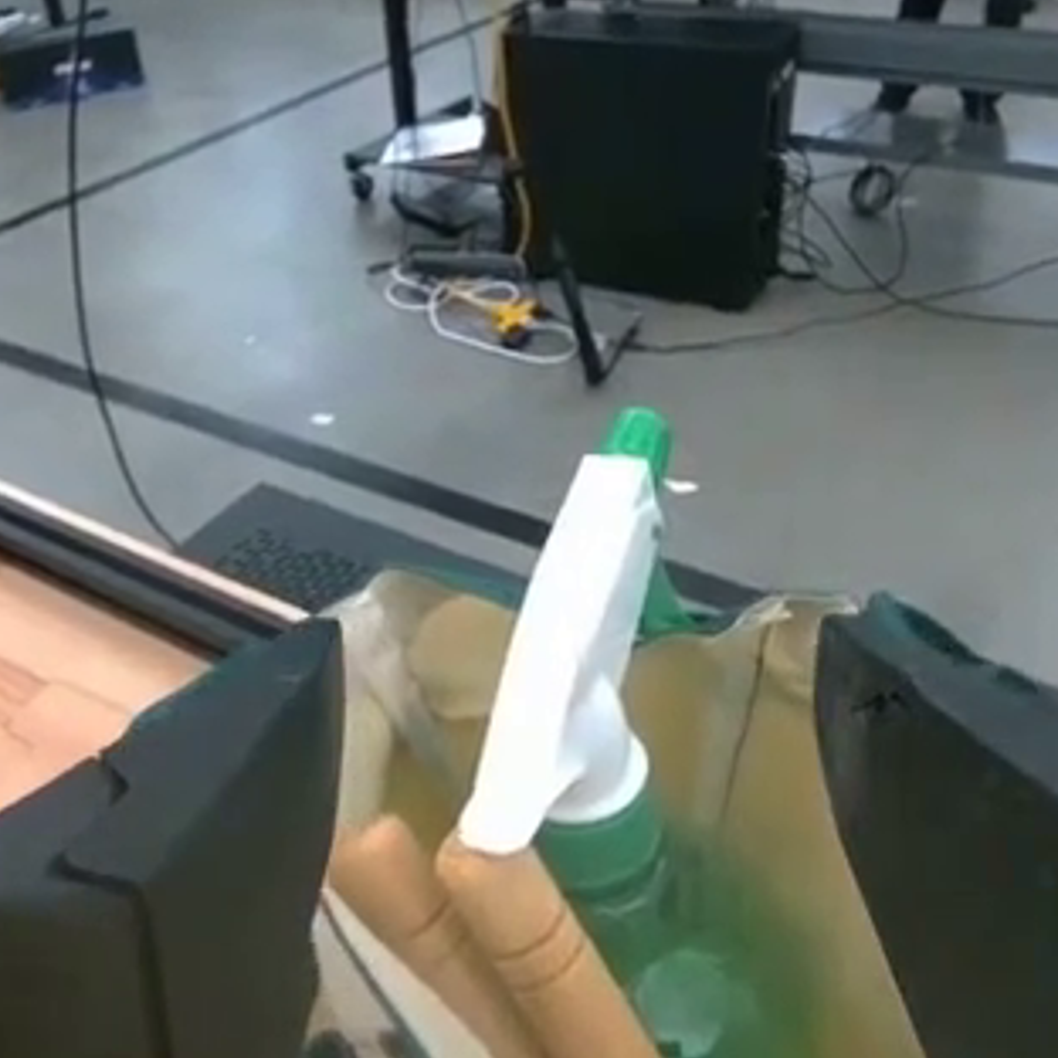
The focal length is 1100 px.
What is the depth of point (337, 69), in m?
4.33
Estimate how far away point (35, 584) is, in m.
0.47
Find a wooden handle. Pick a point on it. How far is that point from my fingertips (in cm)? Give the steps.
Where the fingertips would meet: at (590, 664), depth ≈ 10.9 cm
Wooden handle: at (517, 913), depth ≈ 17.6 cm
Ahead = object depth - fingertip depth = 17.6 - 10.9 = 6.7 cm
Right of the fingertips ≈ -0.5 cm
Down from the fingertips ≈ 5.2 cm
Total distance = √(ahead² + right² + down²) = √(6.7² + (-0.5)² + 5.2²) = 8.5 cm
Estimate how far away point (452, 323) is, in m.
2.55
